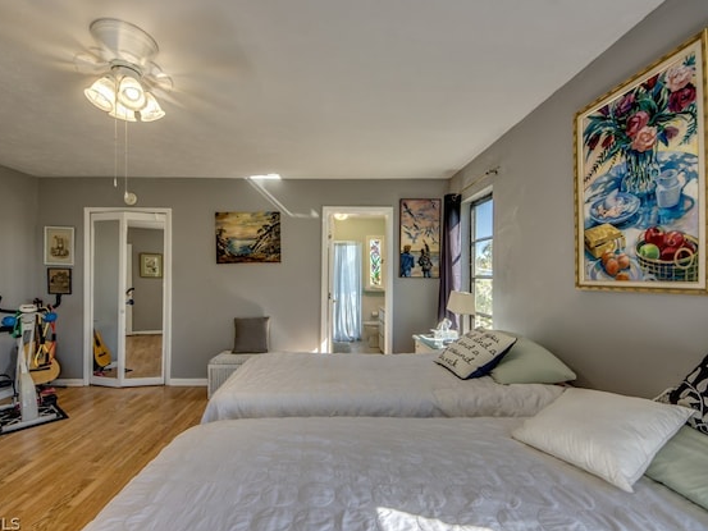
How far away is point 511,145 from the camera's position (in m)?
2.71

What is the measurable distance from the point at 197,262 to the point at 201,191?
916 millimetres

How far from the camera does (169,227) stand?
4.04 metres

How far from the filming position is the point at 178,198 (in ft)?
13.3

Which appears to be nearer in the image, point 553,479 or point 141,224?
point 553,479

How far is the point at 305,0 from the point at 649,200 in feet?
5.68

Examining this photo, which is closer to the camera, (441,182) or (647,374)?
(647,374)

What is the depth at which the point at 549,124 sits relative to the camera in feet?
7.34

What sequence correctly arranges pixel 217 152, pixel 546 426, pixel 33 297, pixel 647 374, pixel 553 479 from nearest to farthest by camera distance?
pixel 553 479
pixel 546 426
pixel 647 374
pixel 217 152
pixel 33 297

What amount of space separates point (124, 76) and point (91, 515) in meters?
2.43

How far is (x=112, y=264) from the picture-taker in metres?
3.98

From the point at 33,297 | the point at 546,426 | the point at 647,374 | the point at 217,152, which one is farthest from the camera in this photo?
the point at 33,297

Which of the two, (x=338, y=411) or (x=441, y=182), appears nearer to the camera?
(x=338, y=411)

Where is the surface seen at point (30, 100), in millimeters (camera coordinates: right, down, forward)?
(-2209, -1125, 2122)

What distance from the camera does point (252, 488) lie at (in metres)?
0.97

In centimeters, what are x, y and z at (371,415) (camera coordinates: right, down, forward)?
(9, 83, 183)

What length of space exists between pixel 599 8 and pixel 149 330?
16.1 ft

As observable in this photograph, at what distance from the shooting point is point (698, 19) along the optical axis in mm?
1343

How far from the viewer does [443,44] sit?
1661 millimetres

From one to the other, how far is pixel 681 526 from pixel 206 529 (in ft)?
3.96

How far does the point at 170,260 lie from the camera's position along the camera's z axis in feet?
13.3

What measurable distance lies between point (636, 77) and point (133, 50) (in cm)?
239

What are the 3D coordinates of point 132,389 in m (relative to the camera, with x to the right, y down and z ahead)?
(-2.68, 1.49, 3.84)
